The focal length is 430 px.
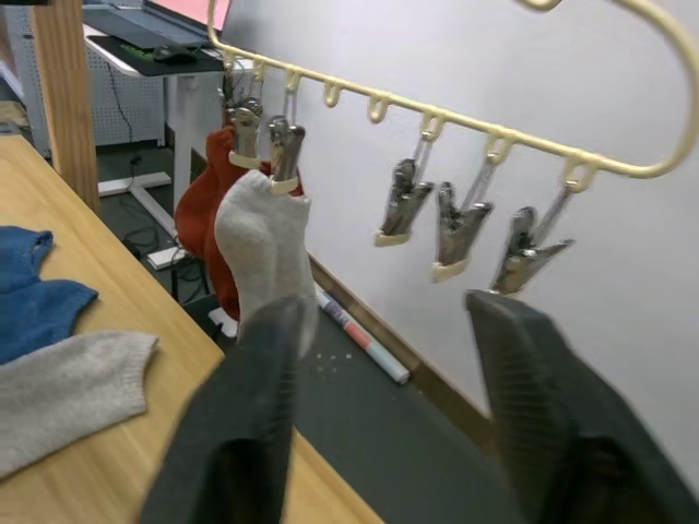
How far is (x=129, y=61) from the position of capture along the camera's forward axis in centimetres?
111.3

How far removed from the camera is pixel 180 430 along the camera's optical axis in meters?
0.06

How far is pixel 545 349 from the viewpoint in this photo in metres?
0.07

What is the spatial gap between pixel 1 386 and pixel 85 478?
0.10 meters

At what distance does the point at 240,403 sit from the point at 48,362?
1.148 ft

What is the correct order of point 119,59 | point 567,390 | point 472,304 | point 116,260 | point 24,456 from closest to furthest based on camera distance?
1. point 567,390
2. point 472,304
3. point 24,456
4. point 116,260
5. point 119,59

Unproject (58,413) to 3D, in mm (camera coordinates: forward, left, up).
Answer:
(306, 212, -111)

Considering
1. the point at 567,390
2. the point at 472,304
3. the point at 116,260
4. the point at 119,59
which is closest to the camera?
the point at 567,390

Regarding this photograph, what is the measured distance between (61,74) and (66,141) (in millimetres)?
82

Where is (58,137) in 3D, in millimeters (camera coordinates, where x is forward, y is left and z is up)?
(522, 362, 152)

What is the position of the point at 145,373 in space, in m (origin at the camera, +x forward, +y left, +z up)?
(0.351, 0.169, -0.095)

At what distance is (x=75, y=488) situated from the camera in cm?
27.9

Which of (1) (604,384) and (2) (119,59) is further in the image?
(2) (119,59)

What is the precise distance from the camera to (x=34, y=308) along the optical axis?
370 millimetres

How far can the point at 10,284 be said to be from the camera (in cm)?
38.8

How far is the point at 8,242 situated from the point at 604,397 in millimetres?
522

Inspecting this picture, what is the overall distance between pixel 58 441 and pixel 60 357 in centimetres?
6.8

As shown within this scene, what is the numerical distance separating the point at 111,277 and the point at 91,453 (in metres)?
0.18

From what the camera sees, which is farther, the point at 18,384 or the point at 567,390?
the point at 18,384

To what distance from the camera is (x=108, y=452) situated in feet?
0.98

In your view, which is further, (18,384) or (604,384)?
(18,384)

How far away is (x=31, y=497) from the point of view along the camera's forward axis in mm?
271

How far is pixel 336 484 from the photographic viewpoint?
0.31m
